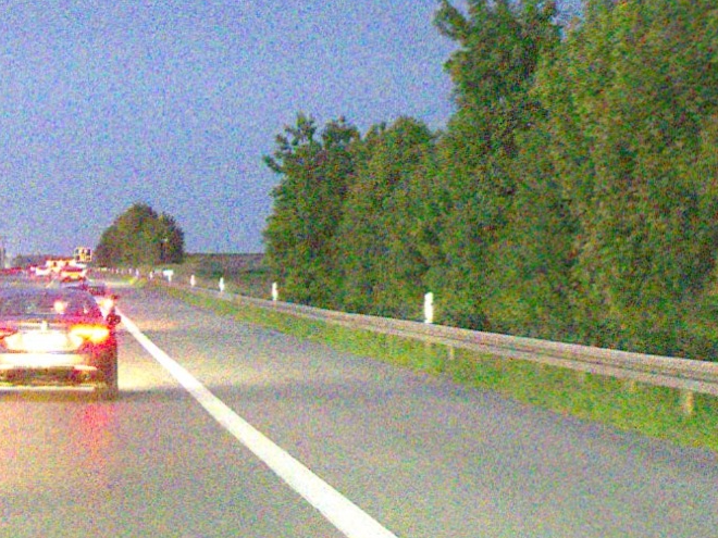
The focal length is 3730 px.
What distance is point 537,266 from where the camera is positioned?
7057 centimetres

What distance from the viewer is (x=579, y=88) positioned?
210 feet

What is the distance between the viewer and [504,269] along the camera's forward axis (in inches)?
3139

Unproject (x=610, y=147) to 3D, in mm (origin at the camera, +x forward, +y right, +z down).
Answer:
(65925, 4414, -2121)

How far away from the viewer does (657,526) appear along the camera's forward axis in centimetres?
2348

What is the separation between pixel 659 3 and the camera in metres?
62.8

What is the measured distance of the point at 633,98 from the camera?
193 feet

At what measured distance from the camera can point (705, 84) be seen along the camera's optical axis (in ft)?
184

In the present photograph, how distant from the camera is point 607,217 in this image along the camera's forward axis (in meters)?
65.8

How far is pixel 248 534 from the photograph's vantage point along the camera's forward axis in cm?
2272
